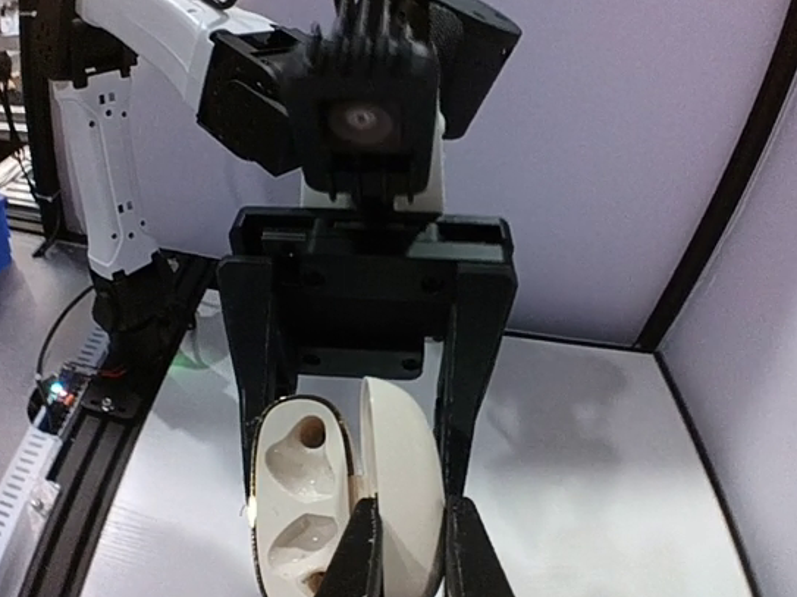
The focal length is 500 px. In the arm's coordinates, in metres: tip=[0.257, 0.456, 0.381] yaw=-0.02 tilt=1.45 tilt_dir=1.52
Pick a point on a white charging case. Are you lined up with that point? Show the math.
White charging case: at (307, 477)
Going straight down, the gripper lands at: (416, 519)
Offset right in the image ≈ -0.023 m
Offset up in the image ≈ 0.012 m
Image right, in the arm's axes = (cos(yaw), sin(yaw)) = (cos(-0.02), sin(-0.02)) = (1.000, -0.020)
Image up, in the arm's axes = (-sin(yaw), cos(yaw)) = (0.020, 1.000)
Move = offset right × image right + offset up × image up = -0.023 × (1.000, -0.020) + 0.012 × (0.020, 1.000) = (-0.023, 0.012) m
Goal = tip + move = (0.257, 0.456) + (-0.023, 0.012) = (0.234, 0.468) m
Length of the move = √((-0.023)² + 0.012²) = 0.026 m
Lined up (within 0.02 m)? 0.026 ≥ 0.02, so no
